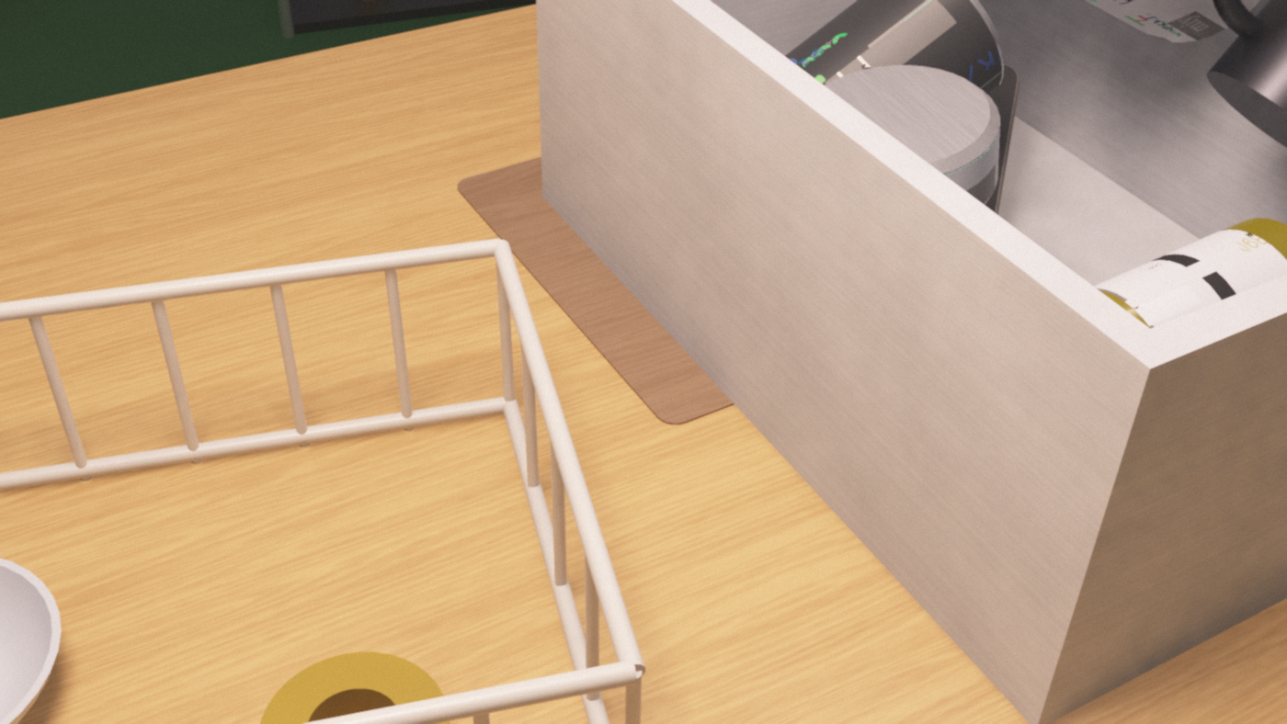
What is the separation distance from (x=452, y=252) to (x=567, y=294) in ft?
0.456

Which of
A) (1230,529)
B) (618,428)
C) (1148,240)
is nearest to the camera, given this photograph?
(1230,529)

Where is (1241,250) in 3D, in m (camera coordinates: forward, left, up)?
(0.540, -0.226, 0.042)

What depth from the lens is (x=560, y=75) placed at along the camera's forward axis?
71.1 cm

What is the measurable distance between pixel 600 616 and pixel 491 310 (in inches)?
8.02

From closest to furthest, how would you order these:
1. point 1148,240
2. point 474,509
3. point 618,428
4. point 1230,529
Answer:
1. point 1230,529
2. point 474,509
3. point 618,428
4. point 1148,240

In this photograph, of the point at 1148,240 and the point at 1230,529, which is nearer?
the point at 1230,529

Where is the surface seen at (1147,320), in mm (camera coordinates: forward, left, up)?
(515, -182, 15)

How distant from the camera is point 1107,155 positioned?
31.37 inches

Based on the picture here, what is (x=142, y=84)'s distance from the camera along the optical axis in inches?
83.66

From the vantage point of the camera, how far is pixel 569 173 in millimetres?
739

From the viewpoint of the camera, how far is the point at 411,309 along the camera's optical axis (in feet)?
2.311

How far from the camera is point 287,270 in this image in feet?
1.864

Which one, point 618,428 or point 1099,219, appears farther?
point 1099,219

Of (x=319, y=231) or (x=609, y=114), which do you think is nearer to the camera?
(x=609, y=114)

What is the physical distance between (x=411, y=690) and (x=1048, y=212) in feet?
1.477

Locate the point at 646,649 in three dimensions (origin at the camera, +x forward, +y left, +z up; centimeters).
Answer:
(54.3, -0.1, -10.9)

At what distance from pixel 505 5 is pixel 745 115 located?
1.864 m

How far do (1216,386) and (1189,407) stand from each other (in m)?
0.011

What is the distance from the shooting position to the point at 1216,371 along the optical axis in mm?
429

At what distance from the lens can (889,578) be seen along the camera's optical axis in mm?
573

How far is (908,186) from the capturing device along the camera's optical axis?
1.585 ft

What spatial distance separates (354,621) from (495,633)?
2.17 inches
